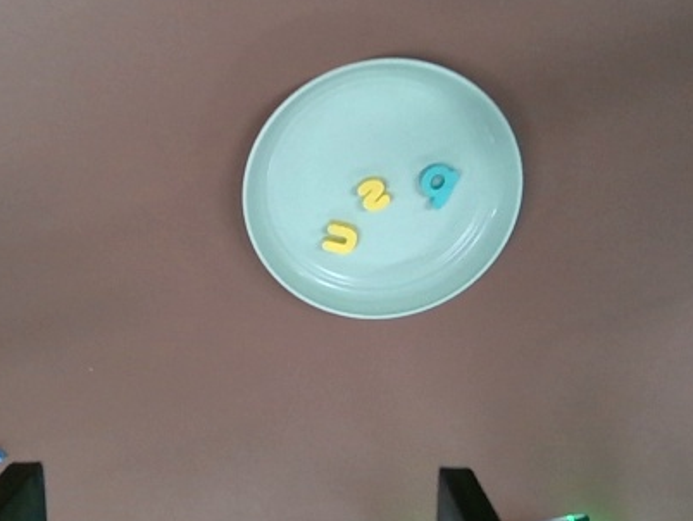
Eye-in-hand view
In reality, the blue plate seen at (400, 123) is 19.6 centimeters wide.
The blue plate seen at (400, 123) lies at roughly 46.9 centimeters from the camera.
